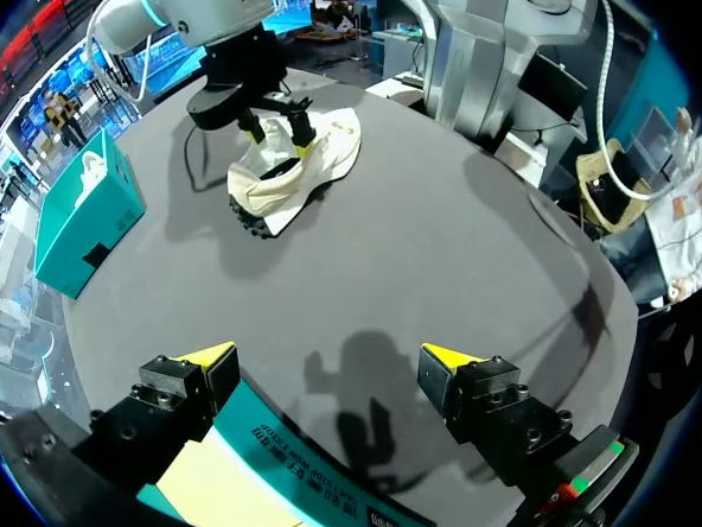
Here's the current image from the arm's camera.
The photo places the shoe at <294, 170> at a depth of 33 centimetres.
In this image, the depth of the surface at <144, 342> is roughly 29 centimetres.
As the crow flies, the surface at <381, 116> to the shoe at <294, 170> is 30 centimetres.
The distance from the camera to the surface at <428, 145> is 45 centimetres.
